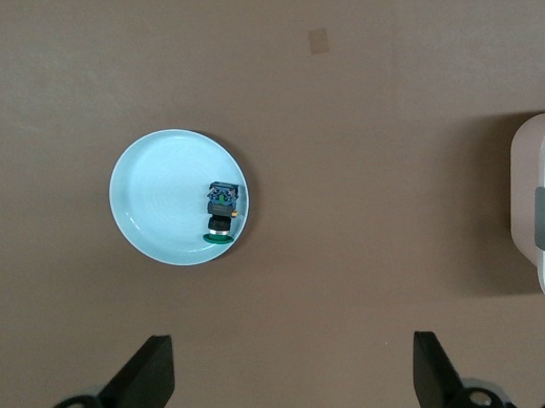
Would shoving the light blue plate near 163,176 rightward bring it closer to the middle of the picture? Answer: yes
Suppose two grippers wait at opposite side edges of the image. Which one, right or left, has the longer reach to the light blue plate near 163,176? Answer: right
